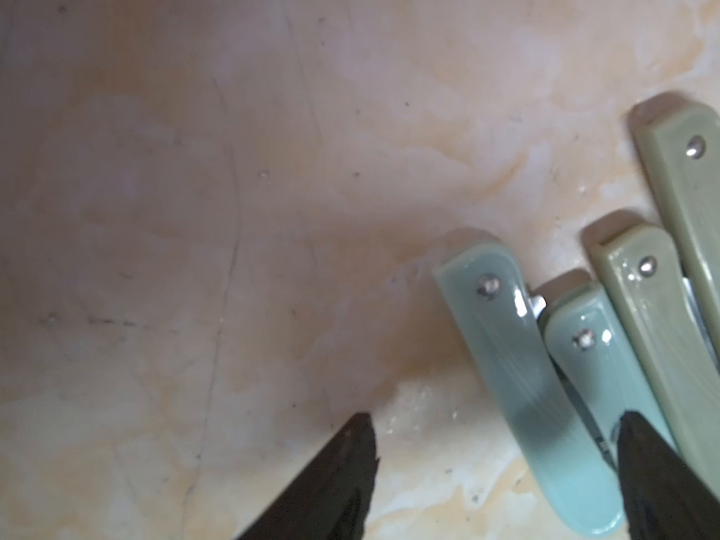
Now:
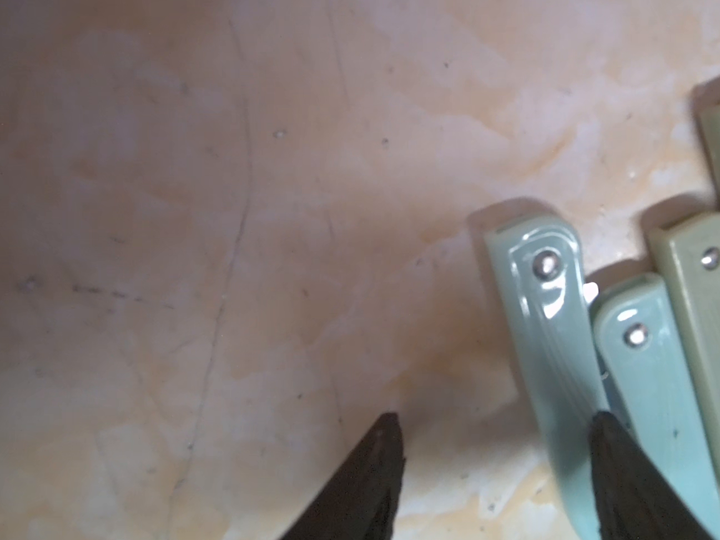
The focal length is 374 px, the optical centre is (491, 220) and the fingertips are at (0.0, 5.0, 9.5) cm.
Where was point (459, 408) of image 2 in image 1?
[439, 409]
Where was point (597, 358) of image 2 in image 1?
[551, 361]
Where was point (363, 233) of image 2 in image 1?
[342, 257]
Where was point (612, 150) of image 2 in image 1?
[563, 168]
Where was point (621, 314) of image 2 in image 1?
[569, 321]
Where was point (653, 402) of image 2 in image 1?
[609, 395]
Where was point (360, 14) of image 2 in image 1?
[327, 66]
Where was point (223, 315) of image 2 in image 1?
[221, 337]
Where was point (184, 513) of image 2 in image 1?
[196, 517]
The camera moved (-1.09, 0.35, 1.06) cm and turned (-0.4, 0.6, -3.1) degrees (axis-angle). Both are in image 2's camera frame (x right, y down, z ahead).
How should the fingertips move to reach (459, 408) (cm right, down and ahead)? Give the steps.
In image 1: (439, 409)
Lens distortion: small
With the camera's turn undone = (439, 409) rotated by (0.4, -0.6, 3.1) degrees = (425, 403)
Parallax in x = 425 - 459 = -34 px
Pixels from centre = 425 - 491 = -66 px
Depth = (focal length * move right - pixels from centre * move ahead) / parallax = (374 * (-1.09) - (-66) * 1.06) / (-34) = (-407.66 - (-69.96)) / (-34) = -337.7 / (-34) = 9.9 cm
Right of the camera ≈ -0.9 cm
Down from the camera ≈ 4.7 cm
From the fingertips = (right, down, depth) - fingertips = (-0.9, 4.7, 9.9) - (0.0, 5.0, 9.5) = (-0.9, -0.3, 0.4) cm
Between the fingers? maybe
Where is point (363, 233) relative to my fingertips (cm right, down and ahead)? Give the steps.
In image 1: (342, 257)
Lens distortion: small
With the camera's turn undone = (342, 257) rotated by (0.4, -0.6, 3.1) degrees = (336, 246)
Parallax in x = 336 - 363 = -27 px
Pixels from centre = 336 - 491 = -155 px
Depth = (focal length * move right - pixels from centre * move ahead) / parallax = (374 * (-1.09) - (-155) * 1.06) / (-27) = (-407.66 - (-164.3)) / (-27) = -243.36 / (-27) = 9.0 cm
Right of the camera = (x - centre x) * depth / focal length = (363 - 491) * 9.0 / 374 = -3.1 cm
Down from the camera = (y - centre y) * depth / focal length = (233 - 220) * 9.0 / 374 = 0.3 cm
From the fingertips = (right, down, depth) - fingertips = (-3.1, 0.3, 9.0) - (0.0, 5.0, 9.5) = (-3.1, -4.7, -0.5) cm
Between the fingers? no
